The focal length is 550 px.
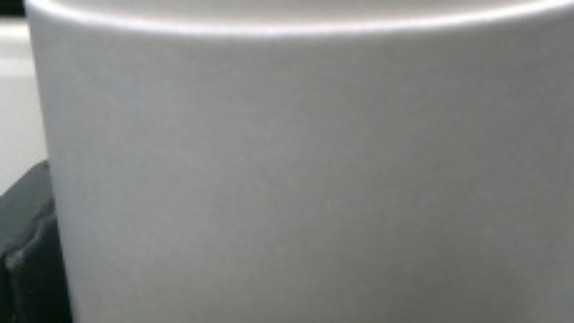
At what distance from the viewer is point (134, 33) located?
4.4 centimetres

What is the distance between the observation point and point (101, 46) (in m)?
0.046

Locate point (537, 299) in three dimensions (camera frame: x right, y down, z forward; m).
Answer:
(0.026, 0.014, 0.057)

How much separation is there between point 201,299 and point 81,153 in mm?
18

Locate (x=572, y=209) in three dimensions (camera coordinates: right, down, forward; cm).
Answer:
(2.9, 0.5, 5.7)

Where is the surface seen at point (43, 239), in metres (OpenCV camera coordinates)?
(-0.031, 0.010, 0.068)

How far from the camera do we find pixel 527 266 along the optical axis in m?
0.054

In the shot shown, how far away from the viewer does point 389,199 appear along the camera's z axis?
1.81 inches

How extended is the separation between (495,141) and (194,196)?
26 millimetres

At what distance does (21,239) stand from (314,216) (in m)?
0.040

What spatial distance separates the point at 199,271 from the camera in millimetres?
49

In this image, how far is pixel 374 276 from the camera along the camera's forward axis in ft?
0.158

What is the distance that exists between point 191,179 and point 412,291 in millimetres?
22

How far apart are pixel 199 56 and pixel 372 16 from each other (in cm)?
1.4

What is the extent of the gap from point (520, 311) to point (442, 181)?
1.9 cm

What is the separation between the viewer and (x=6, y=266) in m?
0.062

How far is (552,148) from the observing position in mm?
51

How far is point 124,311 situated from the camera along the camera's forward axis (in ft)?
0.182
